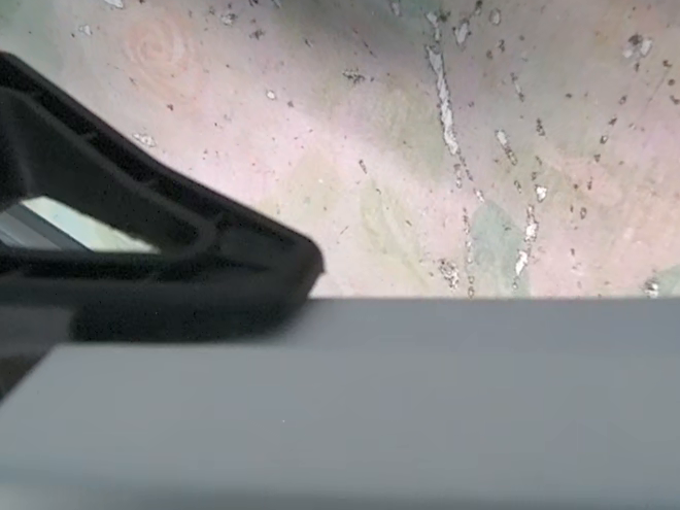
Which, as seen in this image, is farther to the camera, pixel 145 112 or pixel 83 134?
pixel 145 112

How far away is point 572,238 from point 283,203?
108 mm

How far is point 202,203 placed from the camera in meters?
0.115

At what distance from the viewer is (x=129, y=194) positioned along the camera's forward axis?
11.6 centimetres

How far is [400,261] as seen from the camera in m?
0.248

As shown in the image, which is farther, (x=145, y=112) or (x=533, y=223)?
(x=145, y=112)

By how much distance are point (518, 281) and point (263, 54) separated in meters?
0.113

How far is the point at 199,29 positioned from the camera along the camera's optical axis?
0.249m

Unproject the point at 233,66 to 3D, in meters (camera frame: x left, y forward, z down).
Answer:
(0.037, 0.249, -0.063)

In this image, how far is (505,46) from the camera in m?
0.196

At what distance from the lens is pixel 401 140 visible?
227 mm

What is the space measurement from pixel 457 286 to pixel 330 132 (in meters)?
0.067

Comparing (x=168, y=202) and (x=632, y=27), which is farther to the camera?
(x=632, y=27)

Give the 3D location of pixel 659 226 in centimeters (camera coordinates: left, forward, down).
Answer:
(-9.3, 19.5, -0.8)

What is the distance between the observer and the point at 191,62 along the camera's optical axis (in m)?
0.258

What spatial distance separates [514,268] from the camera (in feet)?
0.740

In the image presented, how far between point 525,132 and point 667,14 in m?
0.050

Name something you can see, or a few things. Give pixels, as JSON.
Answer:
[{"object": "lid", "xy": [408, 418]}]
